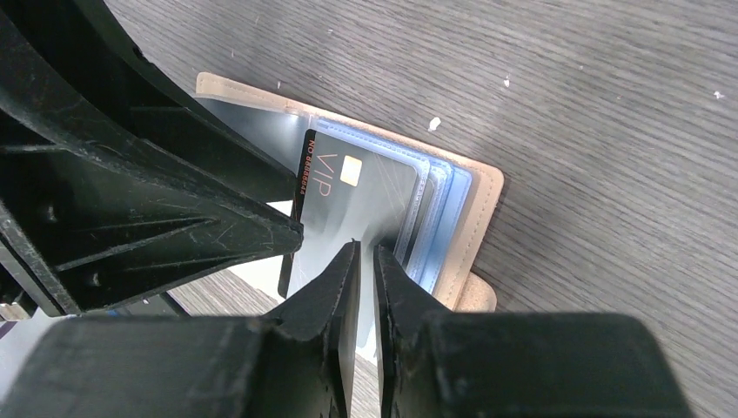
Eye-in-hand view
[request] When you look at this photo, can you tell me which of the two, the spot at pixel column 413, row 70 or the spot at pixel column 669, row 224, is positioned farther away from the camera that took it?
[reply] the spot at pixel column 413, row 70
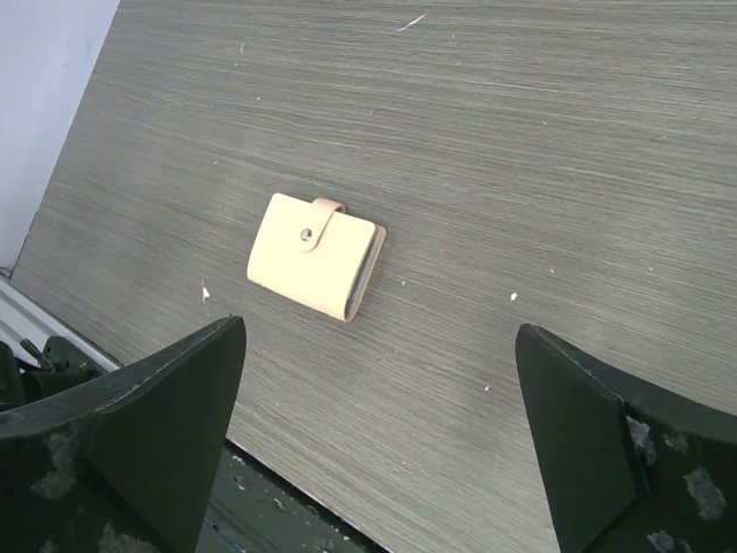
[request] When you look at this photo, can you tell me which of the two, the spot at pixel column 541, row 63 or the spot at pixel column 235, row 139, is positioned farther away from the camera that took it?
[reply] the spot at pixel column 235, row 139
